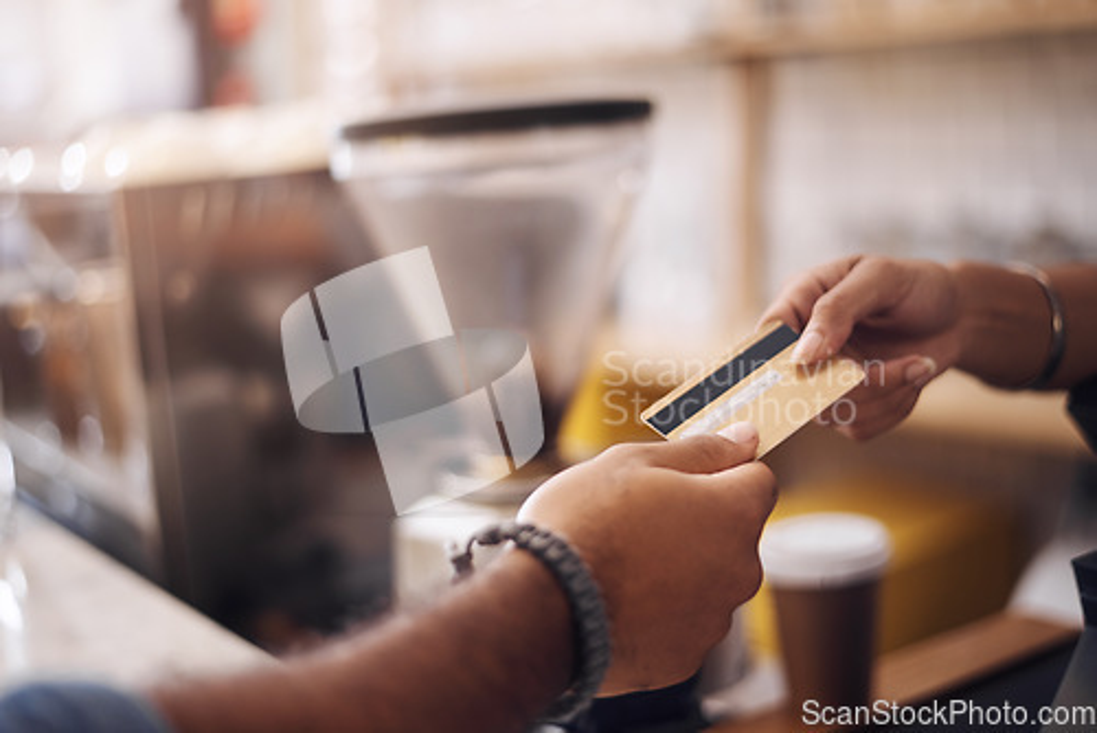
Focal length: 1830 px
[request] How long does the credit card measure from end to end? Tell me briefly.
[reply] Estimated 10.6 centimeters.
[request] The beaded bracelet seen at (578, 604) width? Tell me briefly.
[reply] 7.5 centimeters wide.
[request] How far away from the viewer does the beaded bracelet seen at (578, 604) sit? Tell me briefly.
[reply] About 74.1 centimeters.
